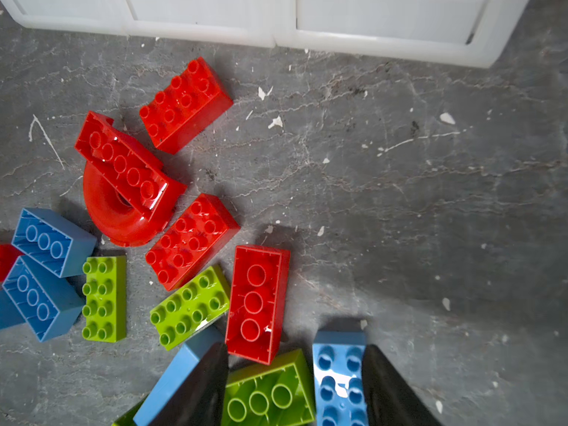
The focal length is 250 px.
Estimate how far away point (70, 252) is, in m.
0.195
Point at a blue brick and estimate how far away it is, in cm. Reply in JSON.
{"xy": [193, 349], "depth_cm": 15.9}
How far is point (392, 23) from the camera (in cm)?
12.7
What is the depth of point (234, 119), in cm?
18.9
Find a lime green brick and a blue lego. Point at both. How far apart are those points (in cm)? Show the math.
Lime green brick: pixel (196, 306), depth ≈ 18.0 cm
Blue lego: pixel (48, 238), depth ≈ 20.2 cm
Difference across the image ≈ 13.7 cm
Depth difference = 20.2 - 18.0 = 2.2 cm
Distance = √(difference across the image² + depth difference²) = √(13.7² + 2.2²) = 13.9 cm
